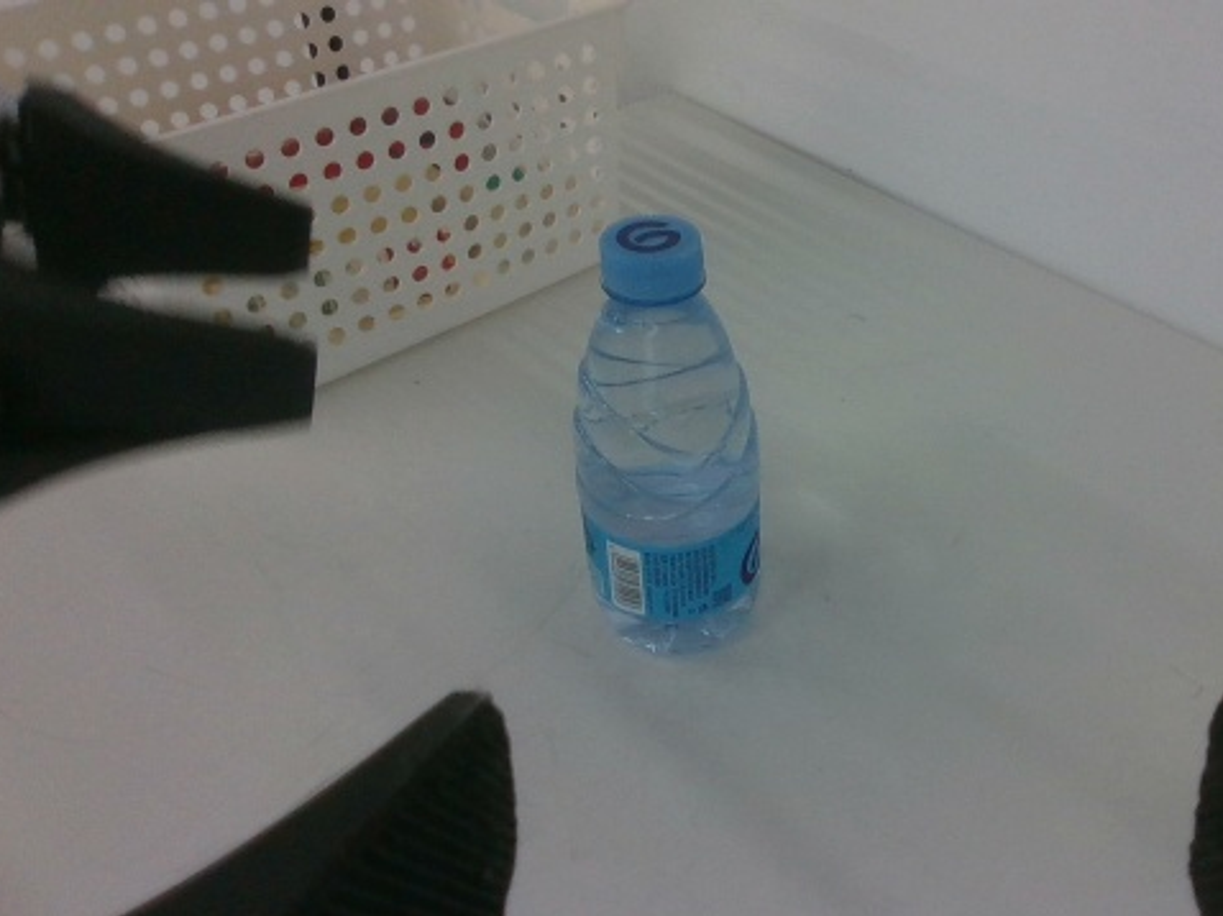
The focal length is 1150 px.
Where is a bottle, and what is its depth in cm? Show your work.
Pixel: (669, 446)
Endpoints: (574, 438), (755, 428)
Span in the image = √((755 - 574)² + (438 - 428)²) = 181 px
Actual span ≈ 6.1 cm
Distance from the camera = focal length · actual span / span in the image = 1150 · 6.1 / 181 = 38.8 cm
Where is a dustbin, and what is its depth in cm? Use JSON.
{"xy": [369, 154], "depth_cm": 50.3}
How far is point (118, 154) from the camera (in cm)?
29.5
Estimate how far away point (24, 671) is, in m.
0.414
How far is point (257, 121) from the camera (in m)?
0.448
